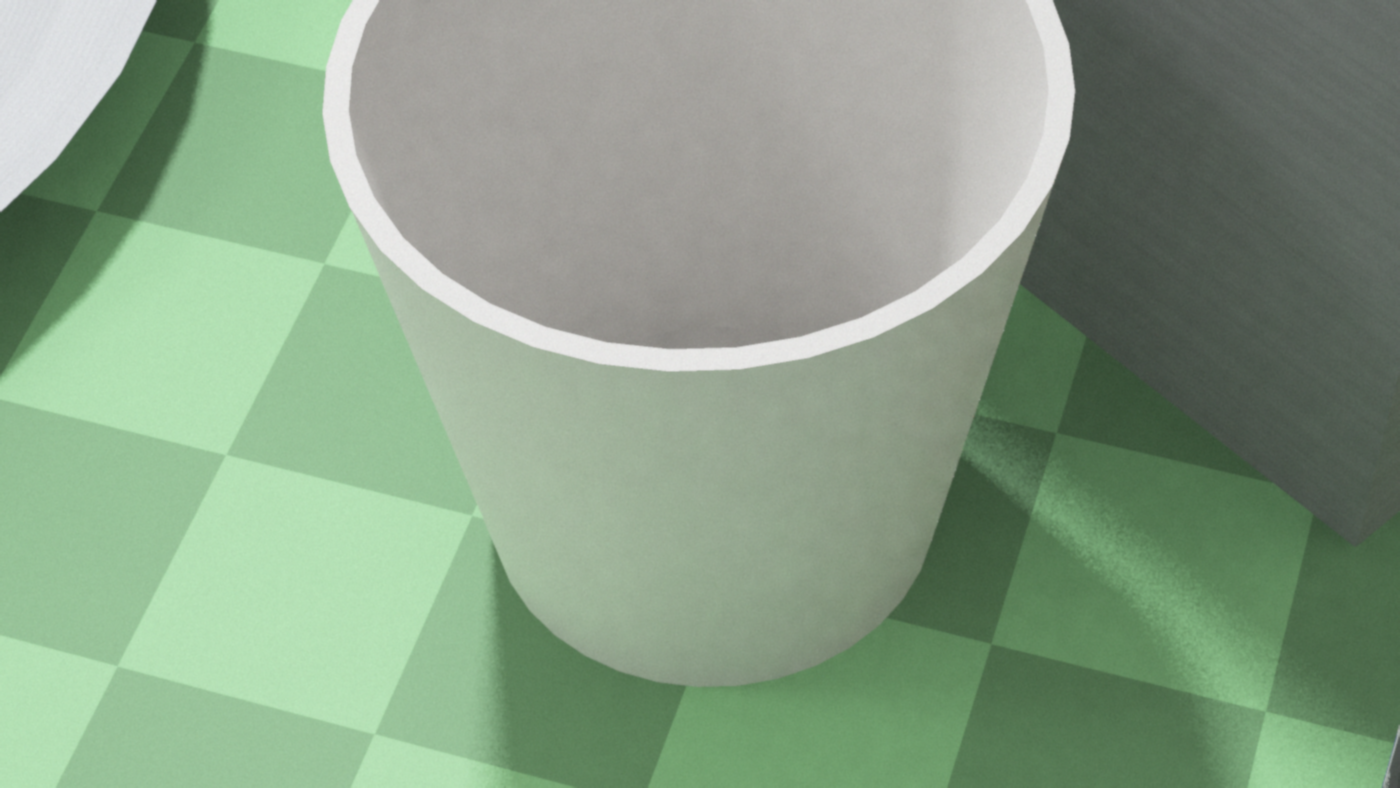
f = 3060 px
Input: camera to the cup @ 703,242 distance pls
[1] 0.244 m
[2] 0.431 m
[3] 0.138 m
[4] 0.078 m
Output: 2
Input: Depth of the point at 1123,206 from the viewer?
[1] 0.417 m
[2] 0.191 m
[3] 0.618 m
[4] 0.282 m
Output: 1
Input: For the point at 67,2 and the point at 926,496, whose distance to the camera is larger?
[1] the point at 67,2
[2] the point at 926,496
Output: 1
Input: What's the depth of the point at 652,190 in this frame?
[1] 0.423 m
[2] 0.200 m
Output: 1
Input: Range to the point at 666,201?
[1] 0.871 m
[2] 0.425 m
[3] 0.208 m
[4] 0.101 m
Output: 2
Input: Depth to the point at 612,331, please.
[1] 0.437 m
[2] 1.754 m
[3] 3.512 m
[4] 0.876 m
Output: 1
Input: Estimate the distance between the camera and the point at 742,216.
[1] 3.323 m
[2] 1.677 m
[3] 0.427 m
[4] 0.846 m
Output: 3
